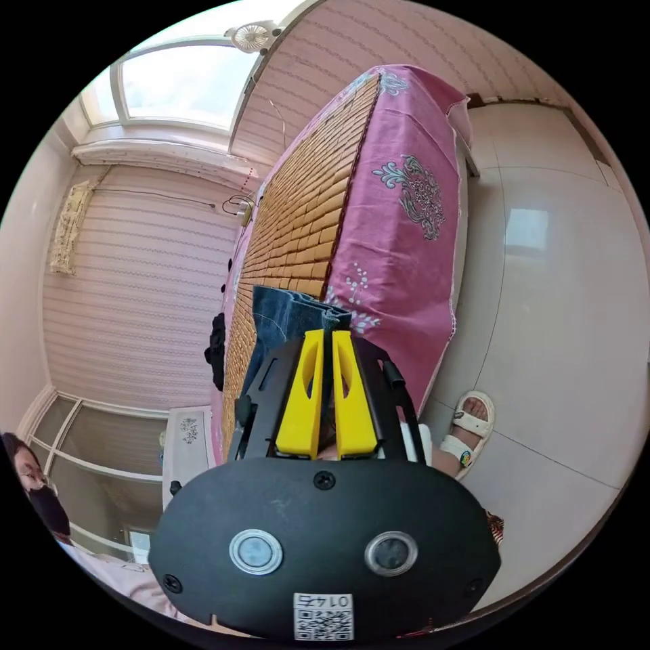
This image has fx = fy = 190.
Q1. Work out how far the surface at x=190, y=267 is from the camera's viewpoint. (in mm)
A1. Close to 1572 millimetres.

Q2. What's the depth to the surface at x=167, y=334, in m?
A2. Around 1.554 metres.

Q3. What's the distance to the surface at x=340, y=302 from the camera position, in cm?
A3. 23.5 centimetres or so.

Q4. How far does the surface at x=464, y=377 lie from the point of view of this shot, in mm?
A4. It's roughly 539 millimetres from the lens.

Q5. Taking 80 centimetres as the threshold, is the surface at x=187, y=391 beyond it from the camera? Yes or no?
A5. yes

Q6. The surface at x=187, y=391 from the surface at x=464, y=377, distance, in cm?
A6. Around 245.4 centimetres.

